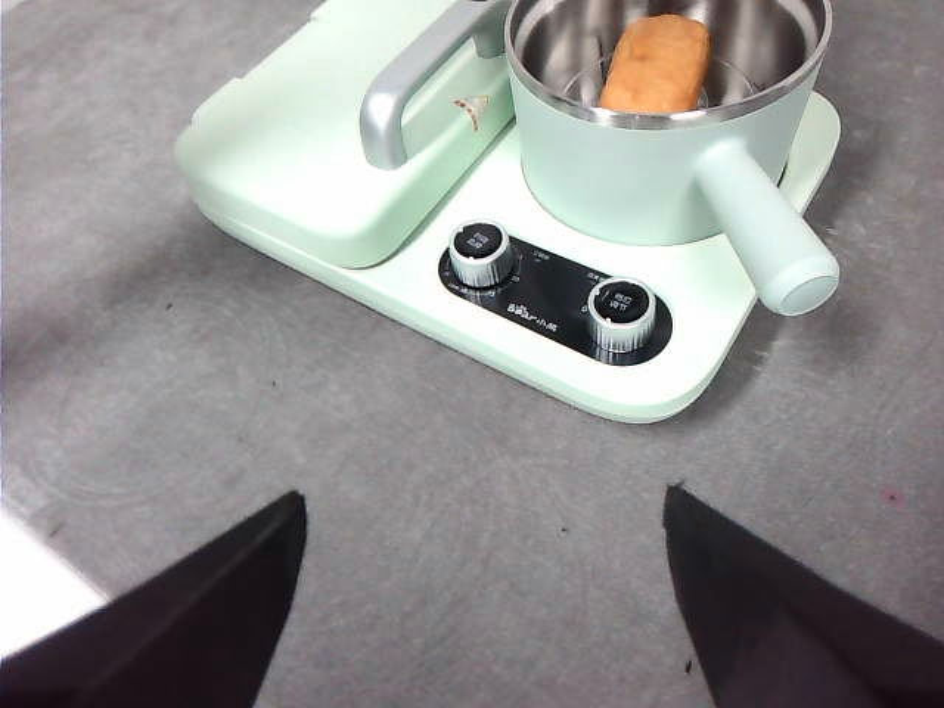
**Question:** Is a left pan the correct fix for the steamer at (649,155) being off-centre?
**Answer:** no

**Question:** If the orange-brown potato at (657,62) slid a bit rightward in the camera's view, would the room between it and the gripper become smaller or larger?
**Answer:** larger

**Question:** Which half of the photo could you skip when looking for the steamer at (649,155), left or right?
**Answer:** left

